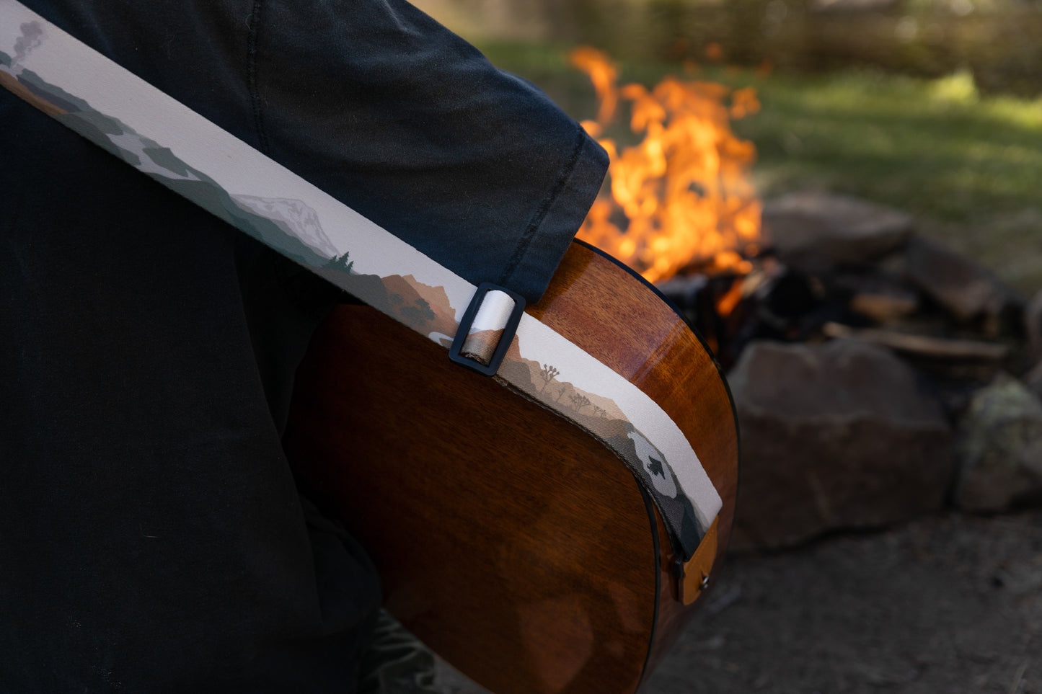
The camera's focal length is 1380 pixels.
From where this photo was taken, how far away is the large gray rock at pixel x=833, y=442 (meters)? Round it.
Approx. 2.2 metres
Quick one: depth of the burning log at pixel x=923, y=344 (meters)? Round it.
Approx. 2.5 metres
What's the distance from my viewpoint to point x=48, y=262 (meters)? Round it.
Approx. 1.4 metres
Estimate the extra distance from the camera to point x=989, y=555 compared with point x=463, y=116. Report lengths in meters. Round it.
Approx. 0.7 metres
what depth is point x=997, y=321 at
Report lengths in meters. Round it.
Approx. 2.6 metres
How far is the large gray rock at pixel x=833, y=442 from the burning log at pixel x=923, y=344 (meters)? Round it.
Approx. 0.4 metres
